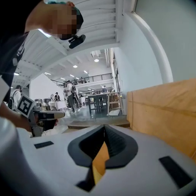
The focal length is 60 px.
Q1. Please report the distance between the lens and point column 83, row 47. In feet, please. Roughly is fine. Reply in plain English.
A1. Its depth is about 5 ft.

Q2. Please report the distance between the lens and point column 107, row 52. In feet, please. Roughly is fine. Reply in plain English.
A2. Its depth is about 14 ft.

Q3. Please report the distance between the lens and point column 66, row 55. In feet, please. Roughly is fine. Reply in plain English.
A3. Its depth is about 6 ft.

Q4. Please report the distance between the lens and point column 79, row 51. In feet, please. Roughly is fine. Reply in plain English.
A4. Its depth is about 5 ft.

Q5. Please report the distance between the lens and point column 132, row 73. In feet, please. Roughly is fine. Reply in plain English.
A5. Its depth is about 4 ft.

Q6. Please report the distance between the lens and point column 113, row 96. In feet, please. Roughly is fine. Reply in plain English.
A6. Its depth is about 9 ft.

